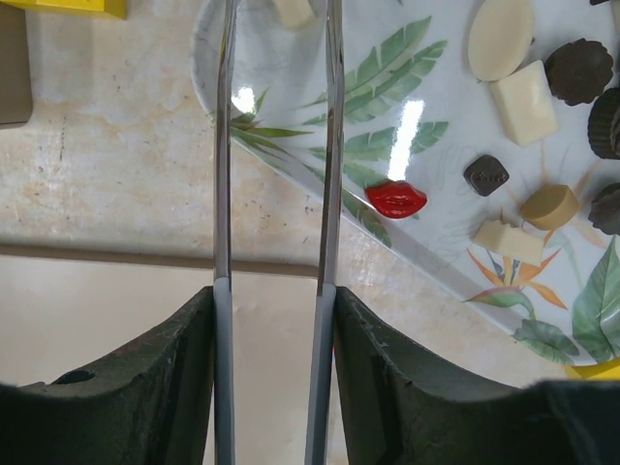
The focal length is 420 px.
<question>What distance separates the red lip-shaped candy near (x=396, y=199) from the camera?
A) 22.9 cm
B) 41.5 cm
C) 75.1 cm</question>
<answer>A</answer>
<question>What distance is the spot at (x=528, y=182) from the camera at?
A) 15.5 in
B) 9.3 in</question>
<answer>B</answer>
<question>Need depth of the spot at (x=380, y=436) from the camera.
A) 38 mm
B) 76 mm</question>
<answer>B</answer>
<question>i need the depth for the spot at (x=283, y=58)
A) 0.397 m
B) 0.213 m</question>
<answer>B</answer>
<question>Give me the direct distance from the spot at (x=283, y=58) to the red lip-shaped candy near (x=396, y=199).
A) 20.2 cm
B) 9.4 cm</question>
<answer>B</answer>
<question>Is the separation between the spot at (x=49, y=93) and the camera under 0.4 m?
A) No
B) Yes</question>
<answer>B</answer>
